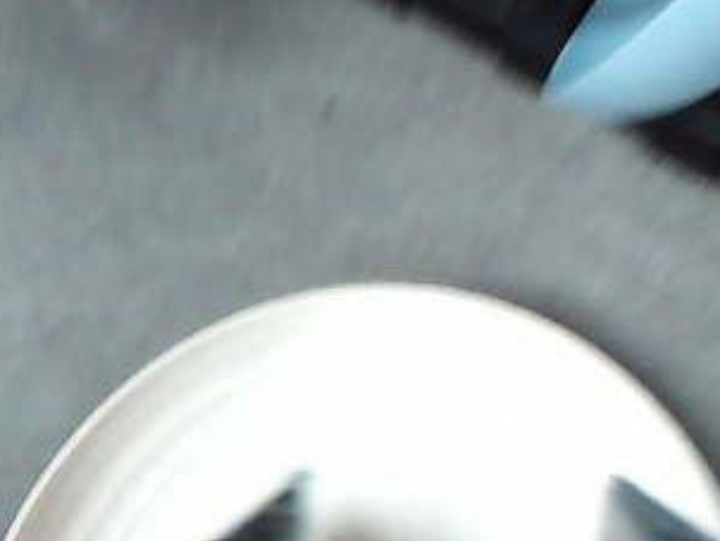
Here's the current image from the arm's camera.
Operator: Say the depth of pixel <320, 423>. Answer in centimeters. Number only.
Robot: 30.9
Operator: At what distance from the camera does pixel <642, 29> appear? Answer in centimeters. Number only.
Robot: 20.6
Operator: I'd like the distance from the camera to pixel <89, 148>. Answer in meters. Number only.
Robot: 0.374
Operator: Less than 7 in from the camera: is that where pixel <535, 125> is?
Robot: No
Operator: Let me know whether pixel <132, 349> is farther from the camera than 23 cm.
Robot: Yes
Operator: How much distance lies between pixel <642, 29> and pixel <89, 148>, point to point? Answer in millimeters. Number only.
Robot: 222
